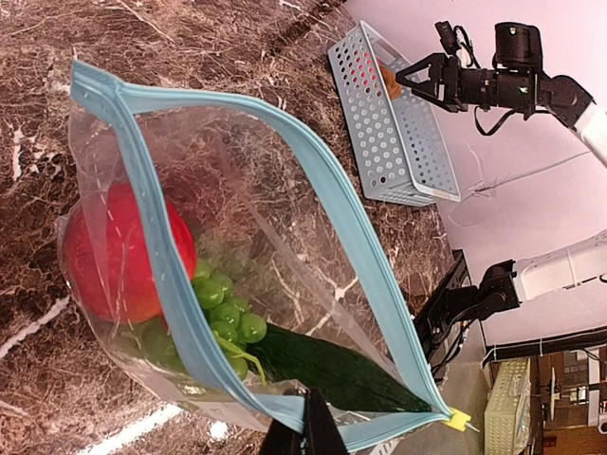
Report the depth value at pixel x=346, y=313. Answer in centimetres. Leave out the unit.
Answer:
35.5
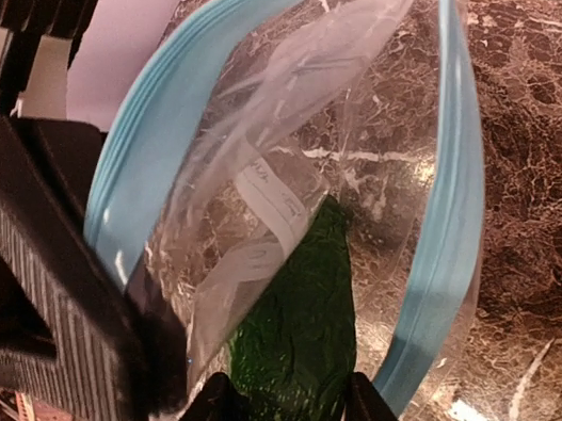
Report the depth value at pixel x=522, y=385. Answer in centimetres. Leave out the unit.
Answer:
13.7
